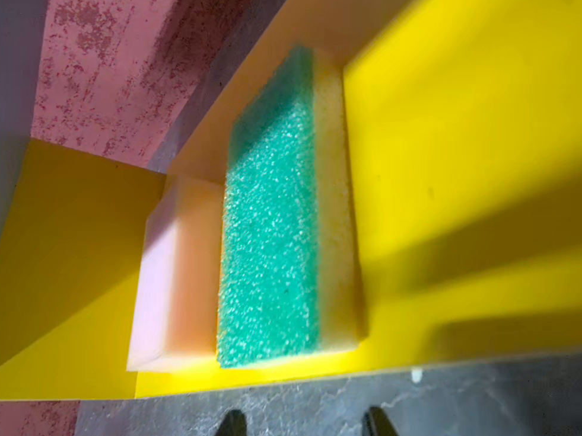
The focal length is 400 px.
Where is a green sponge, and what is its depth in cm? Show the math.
Pixel: (267, 237)
Edge pixels: (267, 81), (292, 361)
Apparent size = √((292 − 267)² + (361 − 81)²) = 281 px
Real size ≈ 11.4 cm
Depth = focal length × real size ÷ apparent size = 400 × 11.4 ÷ 281 = 16.2 cm
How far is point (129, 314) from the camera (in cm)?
35.1
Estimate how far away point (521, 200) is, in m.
0.096
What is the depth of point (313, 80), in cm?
16.2
